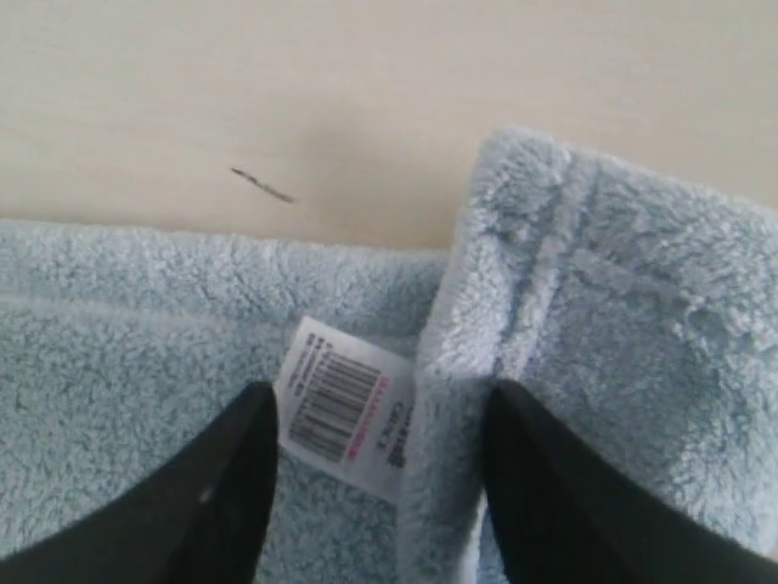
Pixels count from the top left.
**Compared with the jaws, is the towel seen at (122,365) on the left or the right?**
left

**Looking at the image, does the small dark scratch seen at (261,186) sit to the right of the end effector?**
no

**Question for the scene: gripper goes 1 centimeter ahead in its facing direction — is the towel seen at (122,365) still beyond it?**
yes

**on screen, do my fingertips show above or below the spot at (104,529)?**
above

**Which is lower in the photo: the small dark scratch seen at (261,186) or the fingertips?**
the fingertips

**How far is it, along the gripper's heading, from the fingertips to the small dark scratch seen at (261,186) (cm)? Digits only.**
4.1

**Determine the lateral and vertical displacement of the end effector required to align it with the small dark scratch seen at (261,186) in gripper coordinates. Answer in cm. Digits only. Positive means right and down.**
(-2.9, -4.0)

